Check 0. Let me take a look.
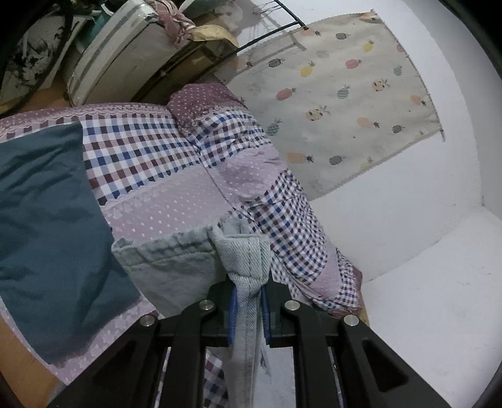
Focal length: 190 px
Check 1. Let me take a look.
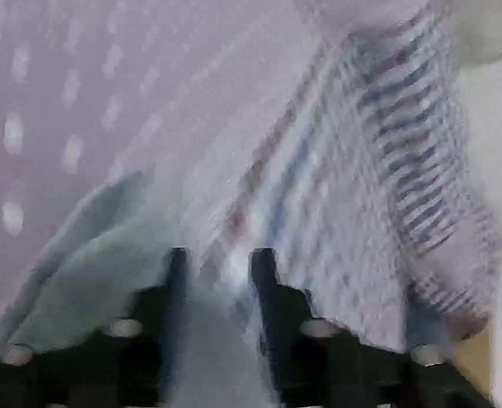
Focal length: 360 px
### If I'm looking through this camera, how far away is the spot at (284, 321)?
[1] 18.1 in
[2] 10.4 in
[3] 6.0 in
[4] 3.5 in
[4]

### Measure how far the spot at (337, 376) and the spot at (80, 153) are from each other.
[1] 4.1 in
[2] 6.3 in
[2]

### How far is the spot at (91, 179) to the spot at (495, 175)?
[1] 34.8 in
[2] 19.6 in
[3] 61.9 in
[3]

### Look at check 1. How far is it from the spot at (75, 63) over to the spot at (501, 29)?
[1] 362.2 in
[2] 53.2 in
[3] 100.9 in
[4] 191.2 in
[2]

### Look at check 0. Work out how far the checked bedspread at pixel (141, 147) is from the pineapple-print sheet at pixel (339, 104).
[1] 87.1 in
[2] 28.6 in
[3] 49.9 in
[3]

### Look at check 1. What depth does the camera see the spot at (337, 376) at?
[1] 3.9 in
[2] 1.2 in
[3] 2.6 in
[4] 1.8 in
[3]

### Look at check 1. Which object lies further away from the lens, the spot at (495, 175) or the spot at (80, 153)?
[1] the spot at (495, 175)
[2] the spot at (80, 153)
[1]

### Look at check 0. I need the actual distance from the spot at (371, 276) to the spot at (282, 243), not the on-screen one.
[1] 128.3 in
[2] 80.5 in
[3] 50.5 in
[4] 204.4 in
[3]

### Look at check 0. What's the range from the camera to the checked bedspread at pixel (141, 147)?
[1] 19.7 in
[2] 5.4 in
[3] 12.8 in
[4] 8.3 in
[1]

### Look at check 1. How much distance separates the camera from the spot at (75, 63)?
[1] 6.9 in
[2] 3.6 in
[1]

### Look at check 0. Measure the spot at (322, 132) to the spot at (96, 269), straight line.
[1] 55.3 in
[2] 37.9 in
[1]

